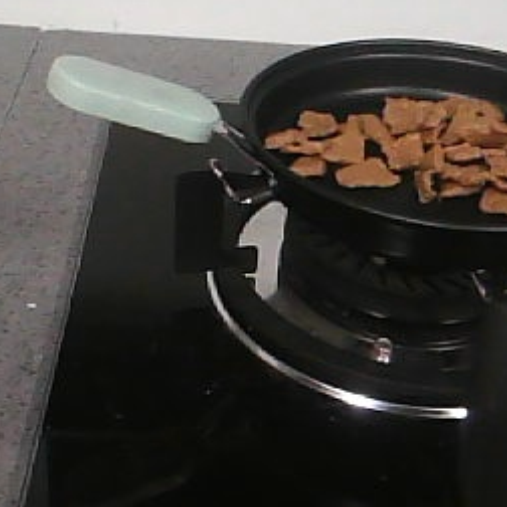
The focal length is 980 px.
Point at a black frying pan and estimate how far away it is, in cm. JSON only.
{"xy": [347, 77], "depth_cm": 46.7}
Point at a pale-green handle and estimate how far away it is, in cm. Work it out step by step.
Pixel: (105, 91)
Opposite edges: (48, 74), (216, 122)
Apparent size = √((216 - 48)² + (122 - 74)²) = 175 px
True size ≈ 6.3 cm
Distance = focal length · true size / apparent size = 980 · 6.3 / 175 = 35.3 cm
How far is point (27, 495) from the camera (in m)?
0.338
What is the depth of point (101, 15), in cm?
67.2
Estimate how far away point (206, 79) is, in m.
0.623
